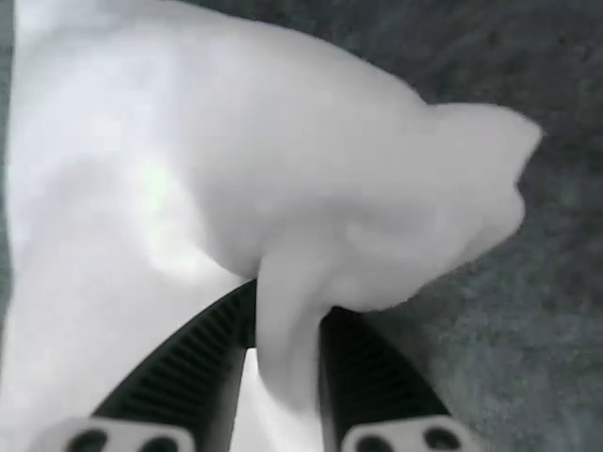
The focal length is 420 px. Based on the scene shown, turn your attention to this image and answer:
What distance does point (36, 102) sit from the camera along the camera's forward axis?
0.424ft

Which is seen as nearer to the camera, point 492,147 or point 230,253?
point 492,147

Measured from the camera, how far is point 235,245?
0.137 meters

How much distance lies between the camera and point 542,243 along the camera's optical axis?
0.134 metres

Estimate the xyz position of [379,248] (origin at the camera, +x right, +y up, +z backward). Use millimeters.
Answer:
(21, -7, -129)

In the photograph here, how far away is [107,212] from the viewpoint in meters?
0.141

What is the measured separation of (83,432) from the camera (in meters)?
0.071

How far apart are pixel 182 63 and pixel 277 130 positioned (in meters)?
0.032

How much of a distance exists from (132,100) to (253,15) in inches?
1.71

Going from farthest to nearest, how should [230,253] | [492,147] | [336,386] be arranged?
[230,253]
[492,147]
[336,386]

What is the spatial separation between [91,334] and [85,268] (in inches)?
1.05

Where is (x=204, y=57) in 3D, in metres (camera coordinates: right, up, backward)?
(-0.030, 0.047, -0.120)

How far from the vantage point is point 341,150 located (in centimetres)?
12.3

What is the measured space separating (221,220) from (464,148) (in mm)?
76

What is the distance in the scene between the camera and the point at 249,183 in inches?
5.12

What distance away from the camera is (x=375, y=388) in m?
0.090

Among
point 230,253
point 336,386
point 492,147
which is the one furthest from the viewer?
point 230,253

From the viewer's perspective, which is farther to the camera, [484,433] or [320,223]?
[484,433]

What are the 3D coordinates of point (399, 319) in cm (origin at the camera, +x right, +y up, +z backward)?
(3.1, -3.2, -14.7)

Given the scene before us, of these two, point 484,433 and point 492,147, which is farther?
point 484,433

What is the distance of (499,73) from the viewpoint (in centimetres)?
12.0

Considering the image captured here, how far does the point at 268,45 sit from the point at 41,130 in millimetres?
76
